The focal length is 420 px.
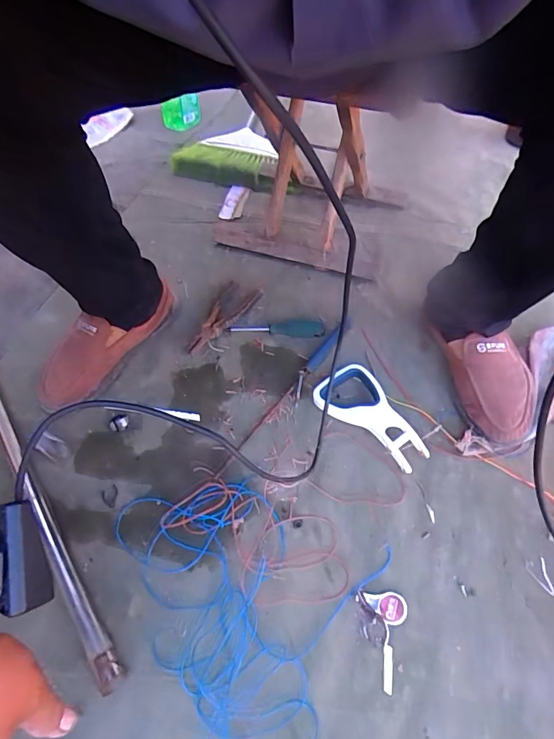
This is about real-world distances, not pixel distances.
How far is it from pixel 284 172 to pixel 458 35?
0.55m

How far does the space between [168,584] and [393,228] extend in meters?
0.69

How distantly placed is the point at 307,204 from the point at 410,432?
58.1cm

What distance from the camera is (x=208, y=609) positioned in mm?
441

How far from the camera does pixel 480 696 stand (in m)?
0.39

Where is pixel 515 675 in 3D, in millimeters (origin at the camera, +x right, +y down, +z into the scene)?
(229, 294, 405)

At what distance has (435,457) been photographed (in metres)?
0.54

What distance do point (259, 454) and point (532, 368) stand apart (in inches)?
15.57

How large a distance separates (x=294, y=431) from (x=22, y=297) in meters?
0.50

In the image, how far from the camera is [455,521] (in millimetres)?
488

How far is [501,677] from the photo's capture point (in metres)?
0.40

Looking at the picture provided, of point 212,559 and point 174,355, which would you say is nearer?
point 212,559

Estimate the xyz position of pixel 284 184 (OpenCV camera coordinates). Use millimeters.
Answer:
(12, -319, 725)

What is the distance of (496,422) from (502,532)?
0.13 metres

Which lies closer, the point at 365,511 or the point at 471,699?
the point at 471,699

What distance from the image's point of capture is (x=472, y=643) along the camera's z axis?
420 mm

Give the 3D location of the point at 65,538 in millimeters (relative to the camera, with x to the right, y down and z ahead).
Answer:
(-244, 195, 486)

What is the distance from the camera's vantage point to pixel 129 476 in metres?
0.53

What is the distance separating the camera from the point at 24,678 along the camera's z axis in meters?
0.27

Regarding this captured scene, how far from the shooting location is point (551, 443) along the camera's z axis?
21.71 inches

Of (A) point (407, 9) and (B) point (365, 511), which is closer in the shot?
(A) point (407, 9)

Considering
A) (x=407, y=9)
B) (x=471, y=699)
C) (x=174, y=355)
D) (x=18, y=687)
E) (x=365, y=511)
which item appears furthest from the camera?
(x=174, y=355)

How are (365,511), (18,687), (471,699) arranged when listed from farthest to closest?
(365,511)
(471,699)
(18,687)
